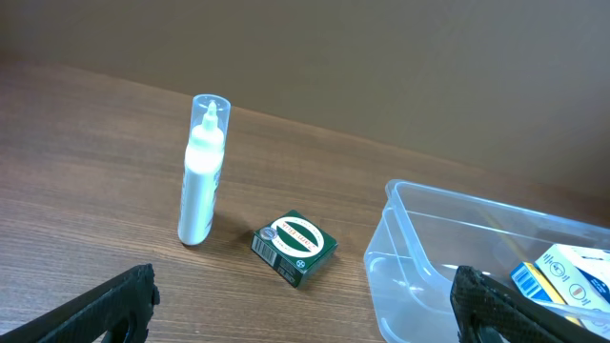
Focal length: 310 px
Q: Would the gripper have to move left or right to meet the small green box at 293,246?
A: I'd say left.
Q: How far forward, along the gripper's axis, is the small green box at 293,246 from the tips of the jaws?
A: The small green box at 293,246: 6.5 in.
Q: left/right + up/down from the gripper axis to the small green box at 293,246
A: You'd move 0.5 in left and 4.8 in down.
